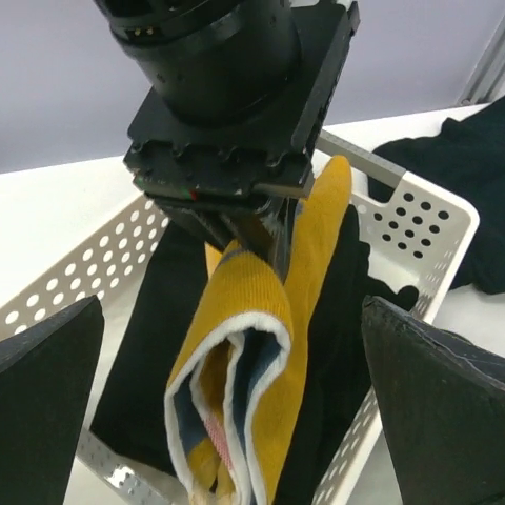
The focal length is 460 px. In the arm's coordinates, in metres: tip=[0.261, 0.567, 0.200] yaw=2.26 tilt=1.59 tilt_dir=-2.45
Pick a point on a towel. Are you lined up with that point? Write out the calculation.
Towel: pixel (233, 397)
Going straight down, the gripper lands at: (223, 340)
Offset right in the image ≈ 0.007 m
Offset up in the image ≈ -0.011 m
Image right, in the arm's axes = (cos(yaw), sin(yaw)) = (cos(2.26), sin(2.26)) = (-0.636, 0.772)
Image up, in the arm's axes = (-sin(yaw), cos(yaw)) = (-0.772, -0.636)
Move = offset right * image right + offset up * image up = 0.007 * (-0.636, 0.772) + (-0.011) * (-0.772, -0.636) = (0.004, 0.012) m
Goal = tip + move = (0.261, 0.567) + (0.004, 0.012) = (0.265, 0.579) m
Distance to move = sqrt(0.004^2 + 0.012^2) = 0.013 m
Lined up (within 0.02 m)? 0.013 < 0.02, so yes
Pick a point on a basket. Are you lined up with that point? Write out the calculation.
Basket: pixel (416, 228)
Going straight down, the gripper lands at: (223, 340)
Offset right in the image ≈ 0.167 m
Offset up in the image ≈ 0.172 m
Image right, in the arm's axes = (cos(yaw), sin(yaw)) = (cos(2.26), sin(2.26)) = (-0.636, 0.772)
Image up, in the arm's axes = (-sin(yaw), cos(yaw)) = (-0.772, -0.636)
Move = offset right * image right + offset up * image up = 0.167 * (-0.636, 0.772) + 0.172 * (-0.772, -0.636) = (-0.239, 0.020) m
Goal = tip + move = (0.261, 0.567) + (-0.239, 0.020) = (0.022, 0.587) m
Distance to move = sqrt((-0.239)^2 + 0.020^2) = 0.240 m
Lined up (within 0.02 m)? 0.240 >= 0.02, so no
